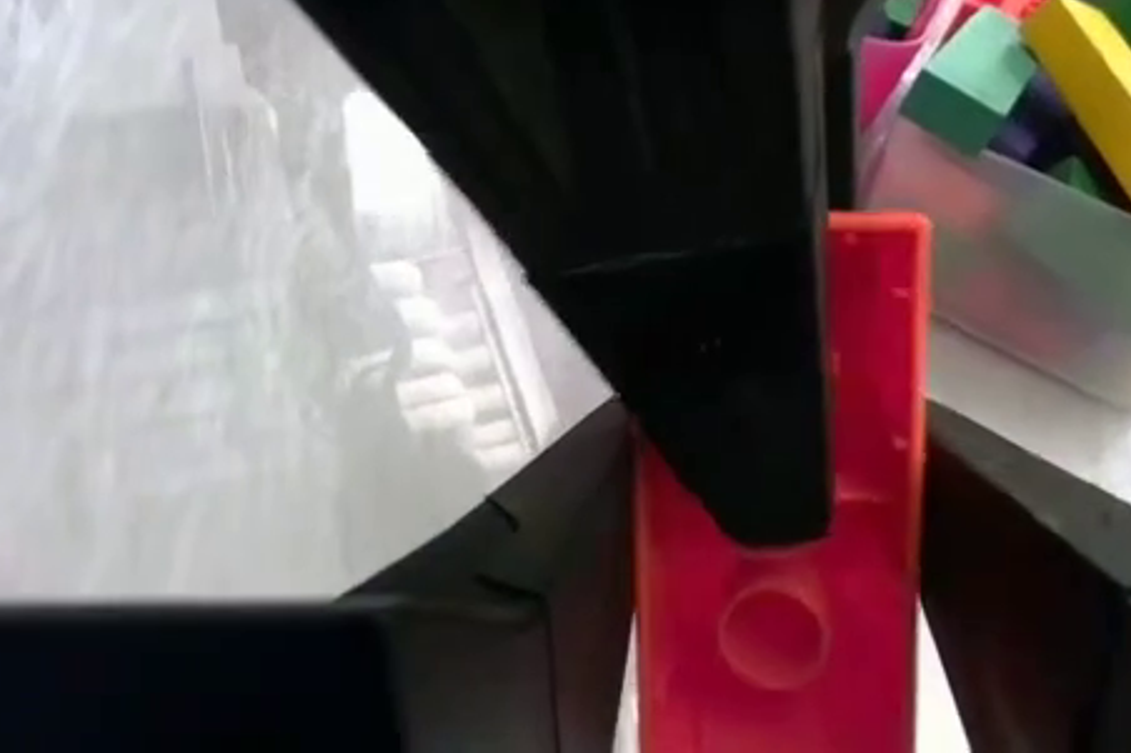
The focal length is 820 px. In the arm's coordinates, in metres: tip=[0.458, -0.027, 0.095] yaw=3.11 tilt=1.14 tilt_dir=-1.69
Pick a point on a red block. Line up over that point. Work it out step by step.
Red block: at (771, 626)
Spot straight below the gripper: (757, 442)
Offset right in the image ≈ 0.000 m
Offset up in the image ≈ -0.025 m
Image right, in the arm's axes = (cos(yaw), sin(yaw)) = (cos(3.11), sin(3.11)) = (-1.000, 0.032)
Image up, in the arm's axes = (-sin(yaw), cos(yaw)) = (-0.032, -1.000)
Move = offset right × image right + offset up × image up = 0.000 × (-1.000, 0.032) + (-0.025) × (-0.032, -1.000) = (0.001, 0.025) m
Goal = tip + move = (0.458, -0.027) + (0.001, 0.025) = (0.459, -0.002) m
Length of the move = √(0.001² + 0.025²) = 0.025 m
Lined up already (within 0.02 m)? 0.025 ≥ 0.02, so no
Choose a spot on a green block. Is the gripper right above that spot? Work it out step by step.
Green block: at (972, 81)
Spot straight below the gripper: (757, 442)
Offset right in the image ≈ 0.073 m
Offset up in the image ≈ 0.135 m
Image right, in the arm's axes = (cos(yaw), sin(yaw)) = (cos(3.11), sin(3.11)) = (-1.000, 0.032)
Image up, in the arm's axes = (-sin(yaw), cos(yaw)) = (-0.032, -1.000)
Move = offset right × image right + offset up × image up = 0.073 × (-1.000, 0.032) + 0.135 × (-0.032, -1.000) = (-0.077, -0.133) m
Goal = tip + move = (0.458, -0.027) + (-0.077, -0.133) = (0.381, -0.160) m
Length of the move = √((-0.077)² + (-0.133)²) = 0.154 m
Lined up (within 0.02 m)? 0.154 ≥ 0.02, so no
